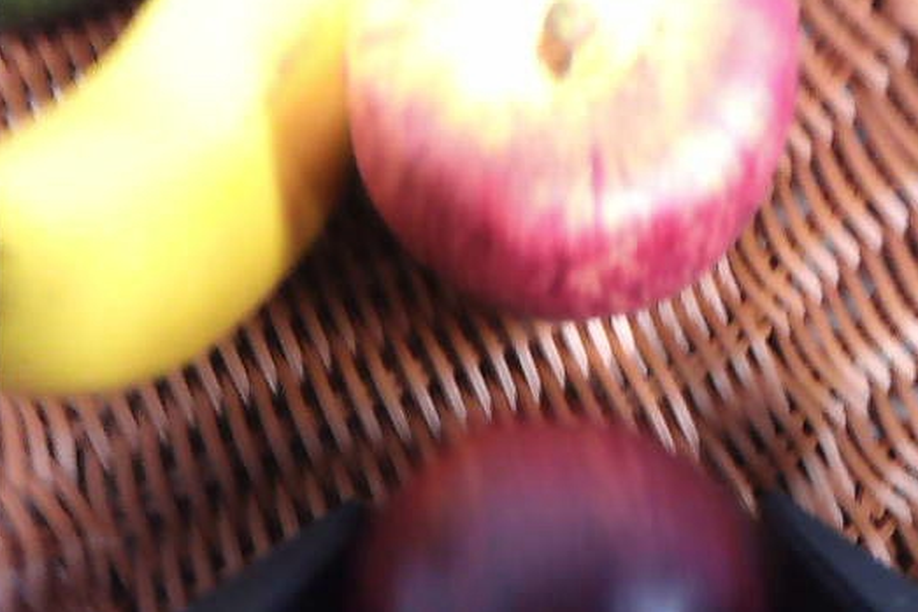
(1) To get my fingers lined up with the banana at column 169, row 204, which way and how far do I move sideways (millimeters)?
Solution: Left by 53 mm.
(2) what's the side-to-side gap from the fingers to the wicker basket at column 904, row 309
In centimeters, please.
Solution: Right by 5.7 cm.
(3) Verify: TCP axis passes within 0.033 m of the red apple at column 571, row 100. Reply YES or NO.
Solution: NO.
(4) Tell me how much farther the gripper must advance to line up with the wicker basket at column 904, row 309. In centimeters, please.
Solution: 2.4 cm.
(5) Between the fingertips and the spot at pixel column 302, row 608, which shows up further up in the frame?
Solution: The fingertips.
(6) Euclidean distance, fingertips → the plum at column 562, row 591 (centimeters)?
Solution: 3.9 cm.
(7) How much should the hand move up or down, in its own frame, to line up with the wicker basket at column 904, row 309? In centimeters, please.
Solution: Up by 2.6 cm.
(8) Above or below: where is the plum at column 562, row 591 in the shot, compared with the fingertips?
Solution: Below.
